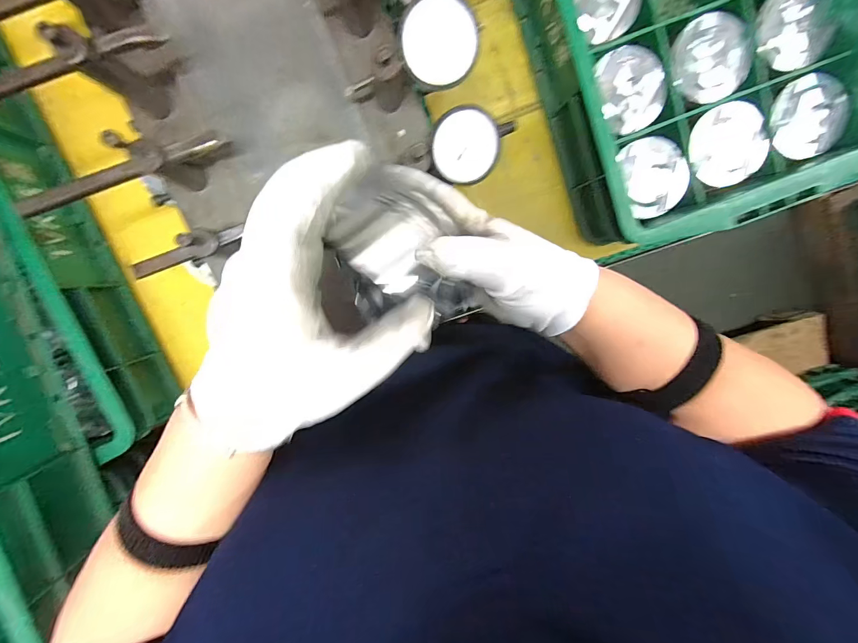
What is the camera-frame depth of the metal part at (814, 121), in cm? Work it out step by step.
Edge pixels: (809, 73), (809, 159)
Actual size across the line of sight ≈ 9.7 cm
Size in the image = 159 − 73 = 86 px
Focal length ≈ 360 px
Depth = focal length × actual size / size in the image = 360 × 9.7 / 86 = 40.6 cm
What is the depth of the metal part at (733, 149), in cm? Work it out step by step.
Edge pixels: (729, 101), (729, 187)
Actual size across the line of sight ≈ 9.5 cm
Size in the image = 187 − 101 = 86 px
Depth = focal length × actual size / size in the image = 360 × 9.5 / 86 = 39.8 cm
